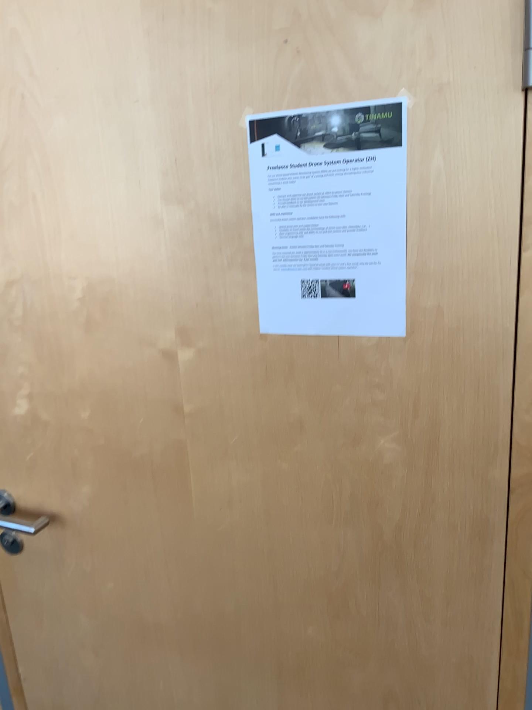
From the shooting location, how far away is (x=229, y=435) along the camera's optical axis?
3.05 feet

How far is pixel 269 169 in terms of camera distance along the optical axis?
794 millimetres

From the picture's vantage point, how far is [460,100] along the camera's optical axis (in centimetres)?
69

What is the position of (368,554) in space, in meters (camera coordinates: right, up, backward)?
(0.16, -0.31, -0.90)

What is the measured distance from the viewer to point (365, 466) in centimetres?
86

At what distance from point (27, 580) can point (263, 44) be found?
109 centimetres

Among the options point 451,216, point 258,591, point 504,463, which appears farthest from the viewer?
point 258,591

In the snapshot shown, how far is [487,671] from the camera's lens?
87 cm

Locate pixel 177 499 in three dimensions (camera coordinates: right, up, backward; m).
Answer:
(-0.15, -0.26, -1.00)

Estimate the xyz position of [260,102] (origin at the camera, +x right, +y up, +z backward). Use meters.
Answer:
(-0.01, 0.32, -0.78)

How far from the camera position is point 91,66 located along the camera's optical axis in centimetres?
85

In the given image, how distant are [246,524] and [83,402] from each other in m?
0.35

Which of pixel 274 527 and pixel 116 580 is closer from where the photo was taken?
pixel 274 527

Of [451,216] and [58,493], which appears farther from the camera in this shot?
[58,493]

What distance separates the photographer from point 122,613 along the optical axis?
1.13 meters

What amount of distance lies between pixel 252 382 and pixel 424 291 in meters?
0.29

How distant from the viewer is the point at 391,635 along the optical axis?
0.92 meters

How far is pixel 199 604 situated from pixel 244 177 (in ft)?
2.38

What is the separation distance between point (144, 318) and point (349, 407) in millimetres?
347

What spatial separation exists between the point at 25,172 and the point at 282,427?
574 mm

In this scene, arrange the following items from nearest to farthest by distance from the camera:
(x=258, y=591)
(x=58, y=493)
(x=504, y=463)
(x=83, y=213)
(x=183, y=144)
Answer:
(x=504, y=463), (x=183, y=144), (x=83, y=213), (x=258, y=591), (x=58, y=493)

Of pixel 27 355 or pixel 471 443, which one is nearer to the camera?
pixel 471 443

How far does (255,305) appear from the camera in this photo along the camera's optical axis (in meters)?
0.86
